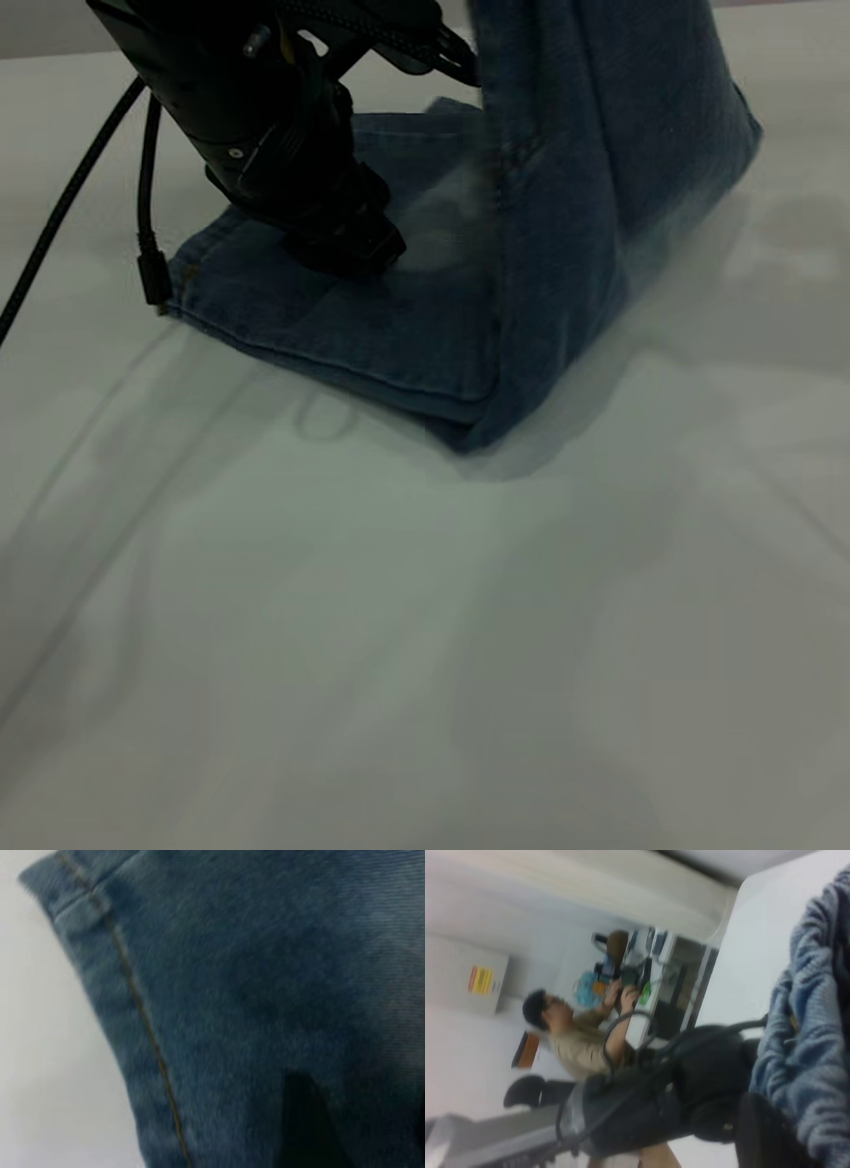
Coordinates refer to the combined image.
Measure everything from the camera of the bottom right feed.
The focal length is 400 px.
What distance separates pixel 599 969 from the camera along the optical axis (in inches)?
87.25

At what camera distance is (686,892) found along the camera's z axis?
2.865 feet

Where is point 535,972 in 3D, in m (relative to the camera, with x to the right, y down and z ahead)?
(-0.584, -0.239, 2.404)

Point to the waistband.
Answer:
(816, 1048)

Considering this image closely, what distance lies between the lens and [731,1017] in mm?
718

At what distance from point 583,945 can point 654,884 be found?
1573 millimetres

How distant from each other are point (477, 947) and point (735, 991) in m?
1.932

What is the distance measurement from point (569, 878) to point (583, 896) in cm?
5.6

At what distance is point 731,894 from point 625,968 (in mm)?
1110

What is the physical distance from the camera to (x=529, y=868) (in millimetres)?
759

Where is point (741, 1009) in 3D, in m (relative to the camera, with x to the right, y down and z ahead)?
(0.186, -0.004, 0.696)

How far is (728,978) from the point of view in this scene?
30.23 inches

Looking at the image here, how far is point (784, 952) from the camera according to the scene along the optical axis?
632mm

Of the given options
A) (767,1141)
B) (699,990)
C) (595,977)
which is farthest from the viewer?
(595,977)

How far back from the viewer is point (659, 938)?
1.573m

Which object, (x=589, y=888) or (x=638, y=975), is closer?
(x=589, y=888)

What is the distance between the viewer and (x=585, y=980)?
2.315 m
